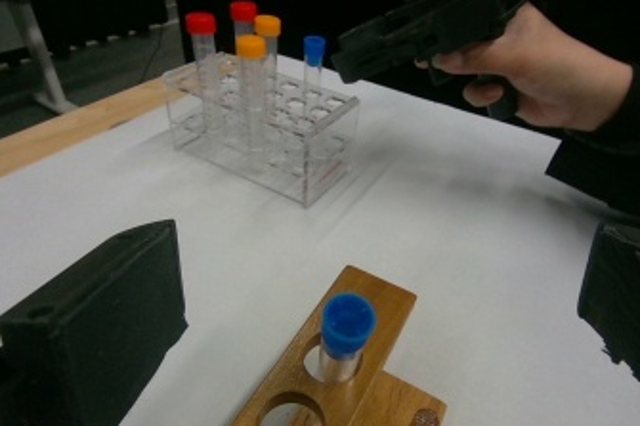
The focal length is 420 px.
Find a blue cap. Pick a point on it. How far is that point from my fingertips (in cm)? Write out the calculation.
Where the fingertips would meet: at (377, 249), depth: about 11.4 cm
Blue cap: at (348, 312), depth: about 12.8 cm
Ahead = object depth - fingertip depth = 12.8 - 11.4 = 1.4 cm
Right of the fingertips: about -0.8 cm
Down from the fingertips: about 2.0 cm
Distance = sqrt(ahead^2 + right^2 + down^2) = sqrt(1.4^2 + (-0.8)^2 + 2.0^2) = 2.6 cm
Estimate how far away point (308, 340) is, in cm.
16.0
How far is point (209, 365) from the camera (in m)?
0.240
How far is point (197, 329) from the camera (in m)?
0.257
